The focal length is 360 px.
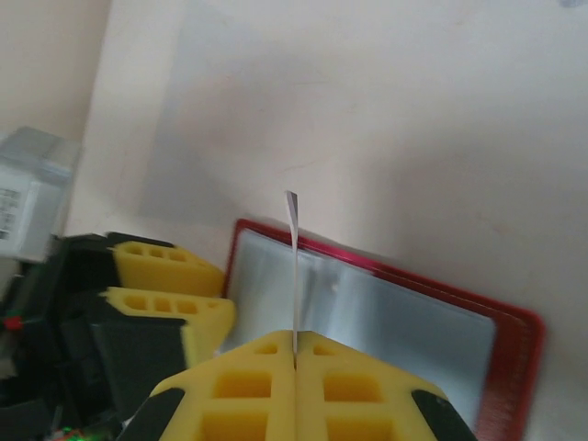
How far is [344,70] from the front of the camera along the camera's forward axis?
0.570 ft

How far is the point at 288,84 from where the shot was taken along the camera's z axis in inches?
7.99

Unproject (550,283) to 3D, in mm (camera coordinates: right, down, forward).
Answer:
(76, 19, 106)

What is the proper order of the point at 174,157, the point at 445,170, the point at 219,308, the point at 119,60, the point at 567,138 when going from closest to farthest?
the point at 567,138 → the point at 445,170 → the point at 219,308 → the point at 174,157 → the point at 119,60

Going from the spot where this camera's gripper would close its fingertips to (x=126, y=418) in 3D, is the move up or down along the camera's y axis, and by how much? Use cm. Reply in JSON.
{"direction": "down", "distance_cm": 5.6}

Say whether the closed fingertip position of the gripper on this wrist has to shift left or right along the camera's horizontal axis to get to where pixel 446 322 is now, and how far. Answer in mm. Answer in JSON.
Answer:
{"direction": "right", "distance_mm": 53}

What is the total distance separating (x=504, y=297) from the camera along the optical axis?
0.11 meters

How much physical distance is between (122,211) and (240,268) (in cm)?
21.9

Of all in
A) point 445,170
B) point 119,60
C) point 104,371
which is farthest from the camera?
point 119,60

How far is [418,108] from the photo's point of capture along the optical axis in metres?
0.14

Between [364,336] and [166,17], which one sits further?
[166,17]

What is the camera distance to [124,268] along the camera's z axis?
0.19m

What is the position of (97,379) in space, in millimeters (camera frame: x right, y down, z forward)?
(-85, 70, 157)

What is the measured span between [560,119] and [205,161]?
210 mm

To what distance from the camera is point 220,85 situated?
257mm

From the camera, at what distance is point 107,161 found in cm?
43.4

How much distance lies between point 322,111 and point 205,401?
151 mm

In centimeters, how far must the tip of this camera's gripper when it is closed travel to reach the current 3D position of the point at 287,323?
9.0

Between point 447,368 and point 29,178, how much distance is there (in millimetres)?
162

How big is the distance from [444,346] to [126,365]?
128 mm

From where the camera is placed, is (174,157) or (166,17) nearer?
(174,157)

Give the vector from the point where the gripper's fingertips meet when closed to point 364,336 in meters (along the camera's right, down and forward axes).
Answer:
(0.028, 0.014, 0.054)

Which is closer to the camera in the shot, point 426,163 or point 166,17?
point 426,163

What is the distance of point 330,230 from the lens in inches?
6.68

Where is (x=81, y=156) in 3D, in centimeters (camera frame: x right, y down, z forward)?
(-31.1, -9.4, 52.8)

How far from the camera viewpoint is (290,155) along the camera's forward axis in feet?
0.64

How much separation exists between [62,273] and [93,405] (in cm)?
6.2
